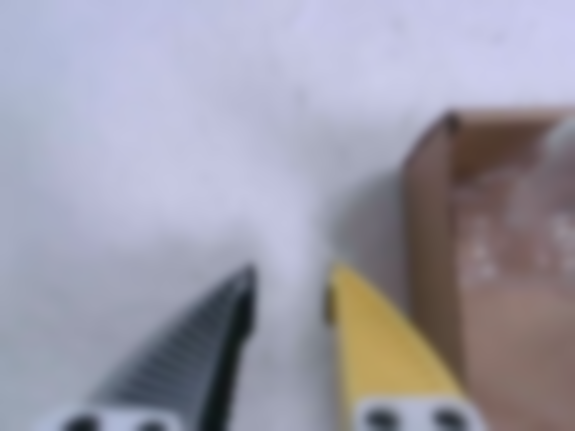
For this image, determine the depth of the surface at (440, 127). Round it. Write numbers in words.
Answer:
twelve centimetres
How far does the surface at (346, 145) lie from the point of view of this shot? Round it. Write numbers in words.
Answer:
sixteen centimetres
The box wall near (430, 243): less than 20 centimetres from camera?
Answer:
yes
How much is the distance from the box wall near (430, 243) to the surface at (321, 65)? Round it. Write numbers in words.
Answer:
eight centimetres
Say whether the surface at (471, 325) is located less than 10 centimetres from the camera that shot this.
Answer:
no
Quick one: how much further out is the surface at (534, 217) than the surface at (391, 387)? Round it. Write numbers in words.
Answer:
seven centimetres
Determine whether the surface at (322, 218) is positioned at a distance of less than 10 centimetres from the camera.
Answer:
no
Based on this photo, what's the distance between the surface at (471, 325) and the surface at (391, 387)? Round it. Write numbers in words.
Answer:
eight centimetres
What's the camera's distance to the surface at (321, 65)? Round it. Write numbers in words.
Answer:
seventeen centimetres
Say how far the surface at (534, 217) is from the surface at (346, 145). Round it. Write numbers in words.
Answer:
eight centimetres
